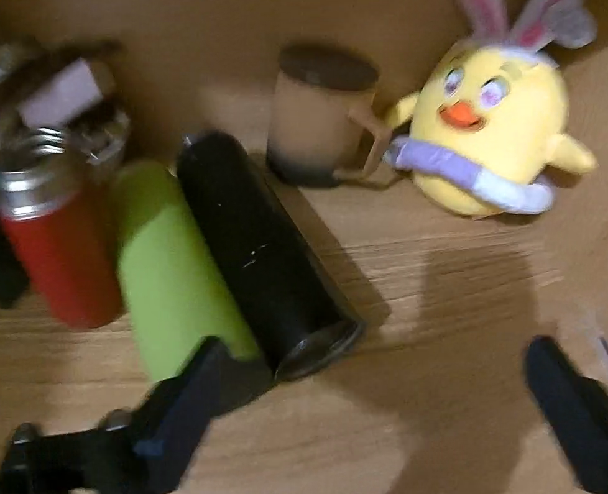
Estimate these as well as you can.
camera distance the dark lid at (329, 66) minus the lime-green tumbler at (175, 263): 0.093m
the wooden tabletop at (442, 486)-the red steel-capped flask at (50, 238) closer to camera: the red steel-capped flask
pixel (244, 47) vs pixel (312, 467) nearer: pixel (312, 467)
pixel (239, 49) depth: 0.327m
pixel (128, 33) vs the black cylindrical tumbler at (268, 250) depth delta: 0.052m
deeper object, pixel (350, 465) vs pixel (393, 333): pixel (393, 333)
